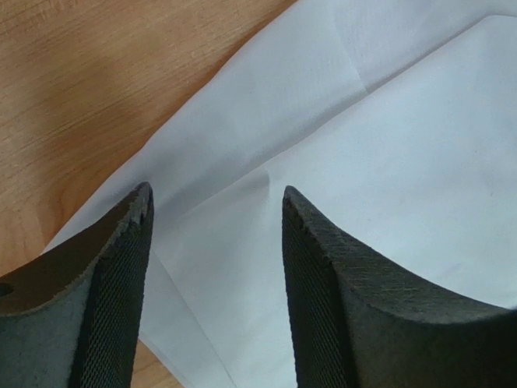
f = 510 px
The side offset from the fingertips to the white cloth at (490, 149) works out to 10 cm right.
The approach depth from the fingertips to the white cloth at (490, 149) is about 3 cm.
